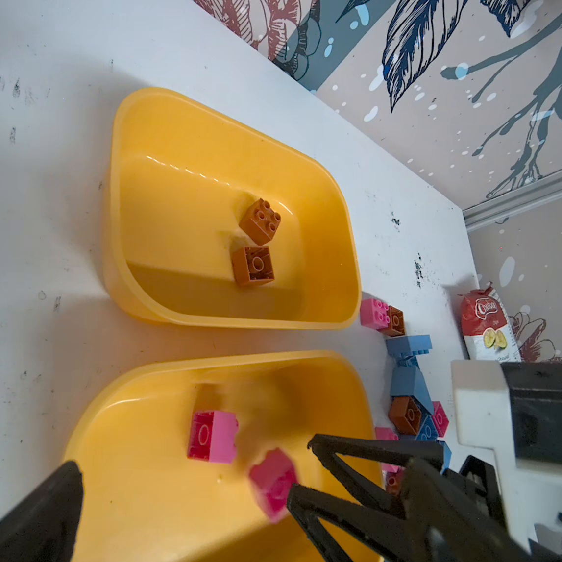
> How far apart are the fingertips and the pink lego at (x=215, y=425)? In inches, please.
5.6 in.
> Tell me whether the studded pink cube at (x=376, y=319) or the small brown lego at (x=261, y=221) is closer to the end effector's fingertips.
The small brown lego.
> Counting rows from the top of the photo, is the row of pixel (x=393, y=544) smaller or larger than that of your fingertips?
Larger.
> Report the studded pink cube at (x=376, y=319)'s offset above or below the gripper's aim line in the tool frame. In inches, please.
Down 5.4 in.
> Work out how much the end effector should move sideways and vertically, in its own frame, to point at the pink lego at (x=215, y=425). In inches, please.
Left 0.7 in, then down 3.8 in.
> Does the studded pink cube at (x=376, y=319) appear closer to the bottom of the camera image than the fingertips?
No.
